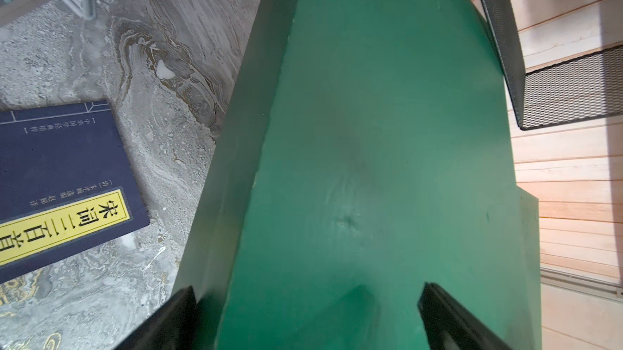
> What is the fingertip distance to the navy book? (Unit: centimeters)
26.1
